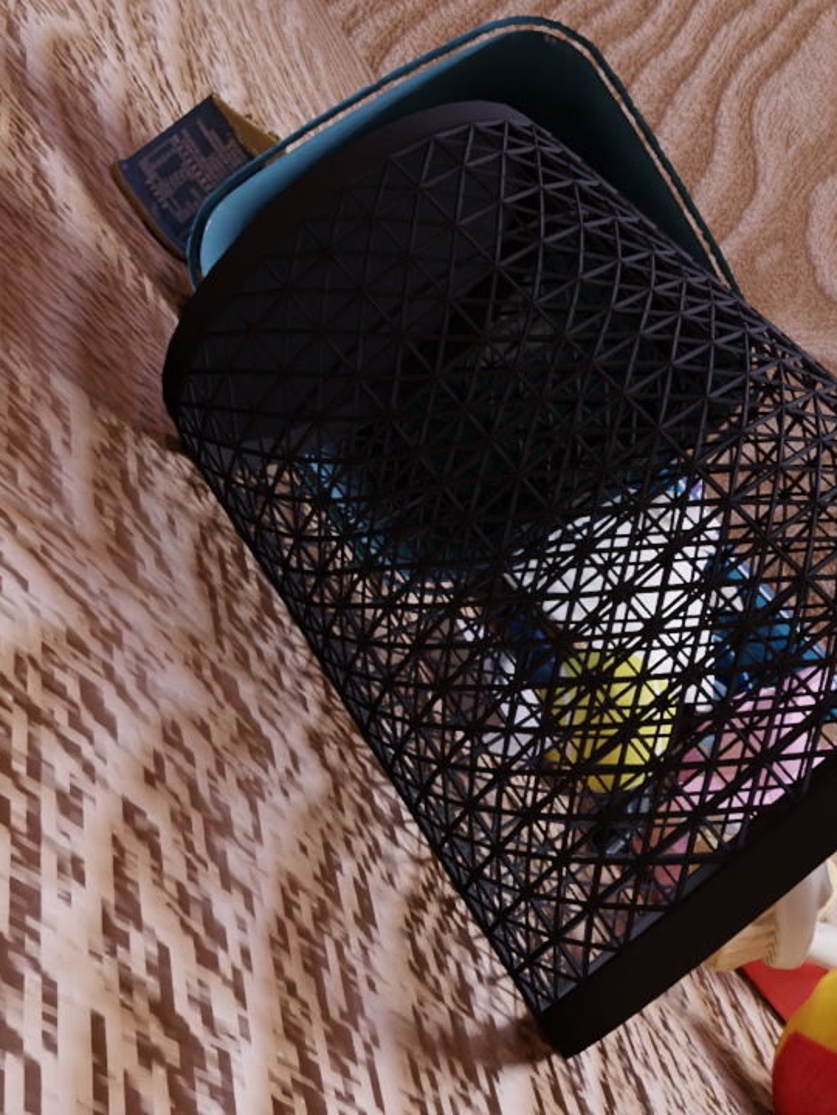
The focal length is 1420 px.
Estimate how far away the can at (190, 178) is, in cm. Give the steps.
Opposite edges: (235, 110), (144, 225)
Actual size ~ 6.8 cm
Size in pixels = sqrt((235 - 144)**2 + (225 - 110)**2) = 147 px
Distance from the camera = focal length * actual size / size in pixels = 1420 * 6.8 / 147 = 65.7 cm
